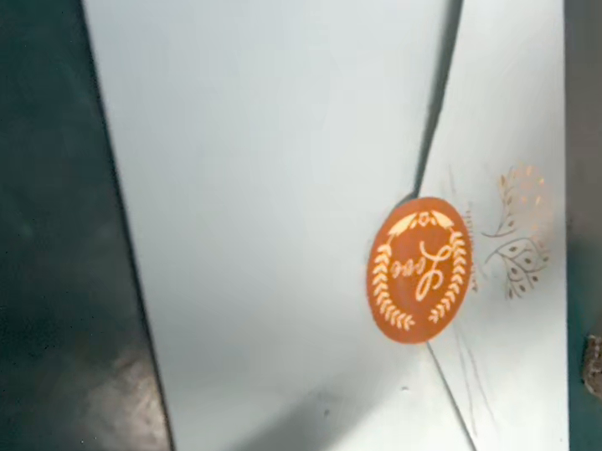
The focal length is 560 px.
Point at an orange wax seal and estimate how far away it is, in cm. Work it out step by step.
Pixel: (419, 259)
Endpoints: (419, 198), (419, 342)
Span in pixels = 342 - 198 = 144 px
Actual span ≈ 3.0 cm
Depth = focal length * actual span / span in pixels = 560 * 3.0 / 144 = 11.7 cm
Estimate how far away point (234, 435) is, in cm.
9.8
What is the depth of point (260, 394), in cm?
10.0
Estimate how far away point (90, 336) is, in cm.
8.0
